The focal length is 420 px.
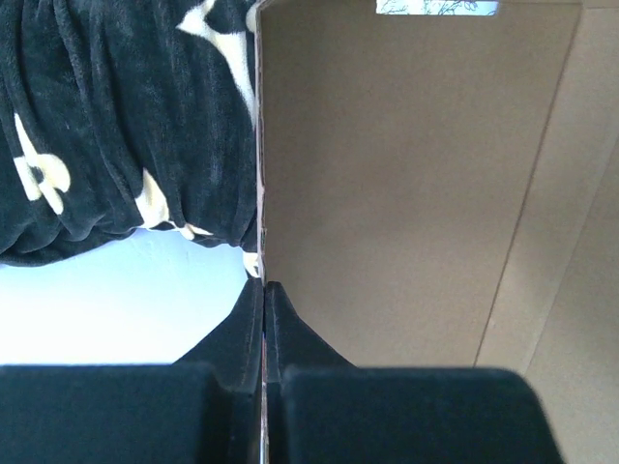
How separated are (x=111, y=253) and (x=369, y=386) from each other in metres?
0.62

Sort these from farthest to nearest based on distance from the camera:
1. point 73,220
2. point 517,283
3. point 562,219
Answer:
point 73,220 > point 517,283 > point 562,219

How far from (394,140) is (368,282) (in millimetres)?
64

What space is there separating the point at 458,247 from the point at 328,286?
0.213 feet

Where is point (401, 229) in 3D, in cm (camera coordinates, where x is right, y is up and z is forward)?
(4.0, 0.1, 18.7)

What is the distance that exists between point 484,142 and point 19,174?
0.43 metres

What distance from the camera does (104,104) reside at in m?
0.35

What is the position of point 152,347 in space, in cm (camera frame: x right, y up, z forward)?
(-22.5, -16.5, 57.4)

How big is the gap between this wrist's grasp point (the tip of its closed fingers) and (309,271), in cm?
3.5

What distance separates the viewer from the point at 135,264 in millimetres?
589

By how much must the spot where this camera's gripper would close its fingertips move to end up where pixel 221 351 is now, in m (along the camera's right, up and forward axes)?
(-0.003, -0.004, -0.066)

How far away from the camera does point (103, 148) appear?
1.214 feet

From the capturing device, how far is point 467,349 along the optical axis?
23.3 cm

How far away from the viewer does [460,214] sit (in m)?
0.19

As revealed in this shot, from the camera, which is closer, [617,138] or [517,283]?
[617,138]

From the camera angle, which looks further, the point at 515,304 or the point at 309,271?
the point at 515,304

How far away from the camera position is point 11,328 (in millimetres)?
510

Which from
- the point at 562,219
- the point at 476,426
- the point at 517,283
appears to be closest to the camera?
the point at 476,426

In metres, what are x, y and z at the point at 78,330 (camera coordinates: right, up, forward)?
(-0.317, -0.135, 0.542)

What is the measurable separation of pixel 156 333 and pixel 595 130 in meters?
0.56

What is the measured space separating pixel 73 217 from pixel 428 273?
1.307 ft

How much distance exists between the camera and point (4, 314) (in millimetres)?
511

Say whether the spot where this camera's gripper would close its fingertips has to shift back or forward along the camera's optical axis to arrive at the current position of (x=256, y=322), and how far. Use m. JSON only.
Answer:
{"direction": "back", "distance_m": 0.047}

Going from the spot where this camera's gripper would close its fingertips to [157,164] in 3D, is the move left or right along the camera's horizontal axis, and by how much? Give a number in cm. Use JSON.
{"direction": "left", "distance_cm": 12.9}

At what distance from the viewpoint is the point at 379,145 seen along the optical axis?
17.1 centimetres

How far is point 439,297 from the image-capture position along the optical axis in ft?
0.69

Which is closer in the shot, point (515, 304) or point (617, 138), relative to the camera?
point (617, 138)
